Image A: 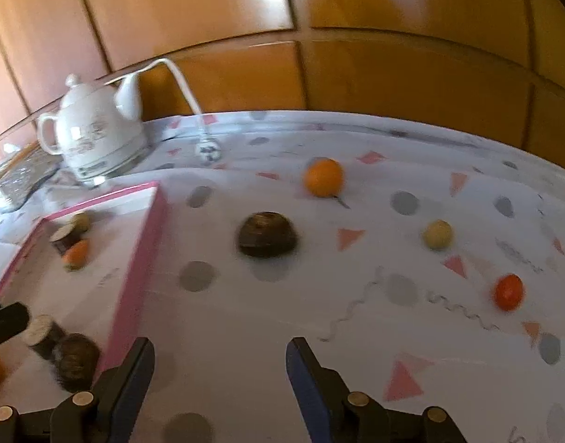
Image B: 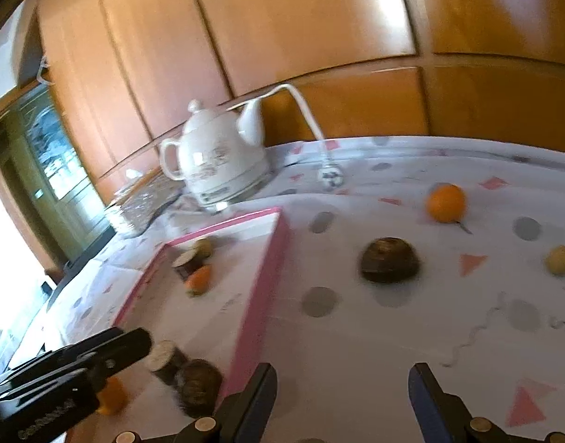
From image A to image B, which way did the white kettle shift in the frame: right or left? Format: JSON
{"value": "right"}
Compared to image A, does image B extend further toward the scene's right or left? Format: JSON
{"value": "left"}
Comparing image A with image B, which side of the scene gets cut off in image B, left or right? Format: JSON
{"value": "right"}
